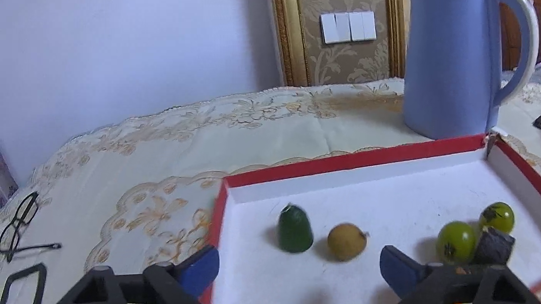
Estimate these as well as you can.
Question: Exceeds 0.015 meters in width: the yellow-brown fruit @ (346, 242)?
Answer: Yep

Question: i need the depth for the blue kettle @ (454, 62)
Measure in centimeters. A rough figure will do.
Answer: The estimated depth of the blue kettle @ (454, 62) from the camera is 30 centimeters.

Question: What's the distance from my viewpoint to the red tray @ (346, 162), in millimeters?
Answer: In camera coordinates, the red tray @ (346, 162) has a depth of 290 millimeters.

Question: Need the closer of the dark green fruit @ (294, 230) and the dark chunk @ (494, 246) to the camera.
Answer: Between the dark green fruit @ (294, 230) and the dark chunk @ (494, 246), the one more in the foreground is the dark chunk.

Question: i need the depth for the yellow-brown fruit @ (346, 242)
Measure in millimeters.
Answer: Seen from the camera, the yellow-brown fruit @ (346, 242) lies at a depth of 212 millimeters.

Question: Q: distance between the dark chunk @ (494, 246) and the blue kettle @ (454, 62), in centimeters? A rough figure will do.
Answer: Straight-line distance, the dark chunk @ (494, 246) to the blue kettle @ (454, 62): 24 centimeters.

